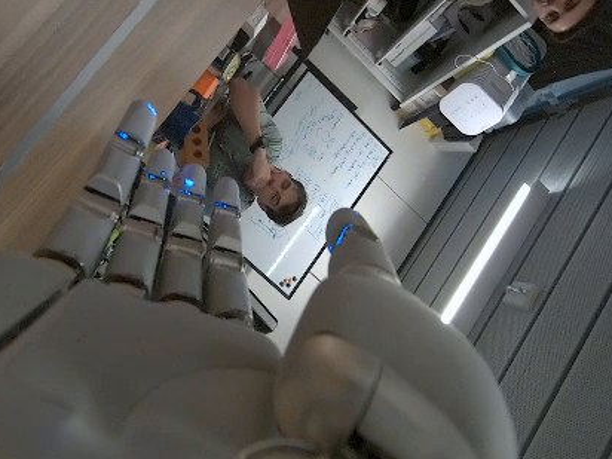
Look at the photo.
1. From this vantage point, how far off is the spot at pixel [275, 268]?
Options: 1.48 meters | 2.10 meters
2.10 meters
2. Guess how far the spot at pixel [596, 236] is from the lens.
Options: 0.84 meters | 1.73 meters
1.73 meters
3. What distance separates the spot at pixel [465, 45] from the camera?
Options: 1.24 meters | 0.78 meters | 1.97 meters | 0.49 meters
1.97 meters
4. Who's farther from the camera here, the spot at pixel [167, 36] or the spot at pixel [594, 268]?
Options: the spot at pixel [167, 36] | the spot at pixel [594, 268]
the spot at pixel [594, 268]
